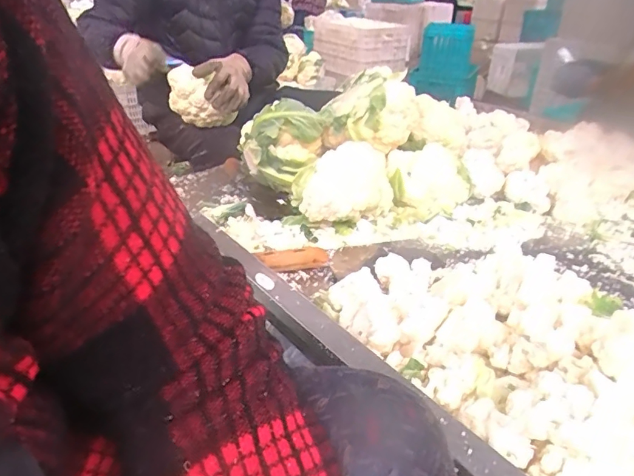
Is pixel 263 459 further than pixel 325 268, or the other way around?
pixel 325 268

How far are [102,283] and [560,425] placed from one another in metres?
0.356

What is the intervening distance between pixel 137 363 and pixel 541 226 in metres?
0.734

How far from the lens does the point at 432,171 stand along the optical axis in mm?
823

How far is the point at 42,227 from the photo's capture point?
16.6cm

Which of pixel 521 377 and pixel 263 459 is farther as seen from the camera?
pixel 521 377

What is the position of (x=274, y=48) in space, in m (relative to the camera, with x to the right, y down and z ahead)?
(-0.113, -0.507, 1.245)

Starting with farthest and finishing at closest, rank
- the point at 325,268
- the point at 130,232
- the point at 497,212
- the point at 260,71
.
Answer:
the point at 260,71 > the point at 497,212 > the point at 325,268 > the point at 130,232

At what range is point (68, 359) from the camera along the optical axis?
216mm

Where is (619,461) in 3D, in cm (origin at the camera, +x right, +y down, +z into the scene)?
(25.1, 18.5, 38.7)

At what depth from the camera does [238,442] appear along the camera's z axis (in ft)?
0.827

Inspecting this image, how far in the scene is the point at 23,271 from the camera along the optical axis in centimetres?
16.9

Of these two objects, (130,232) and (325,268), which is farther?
(325,268)

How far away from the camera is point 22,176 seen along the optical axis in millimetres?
157

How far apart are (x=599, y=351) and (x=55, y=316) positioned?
1.517 ft

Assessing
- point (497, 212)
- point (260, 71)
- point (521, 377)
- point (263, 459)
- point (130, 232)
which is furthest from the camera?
point (260, 71)

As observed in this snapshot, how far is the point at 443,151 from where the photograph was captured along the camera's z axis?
0.830 m

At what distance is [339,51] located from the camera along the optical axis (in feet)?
8.239

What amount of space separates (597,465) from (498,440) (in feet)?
0.264

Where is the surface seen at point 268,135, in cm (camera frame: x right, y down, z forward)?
(-8.4, -17.8, 80.9)

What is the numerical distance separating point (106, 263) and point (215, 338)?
0.094 meters

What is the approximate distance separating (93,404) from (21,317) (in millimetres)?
95

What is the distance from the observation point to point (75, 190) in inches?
6.86
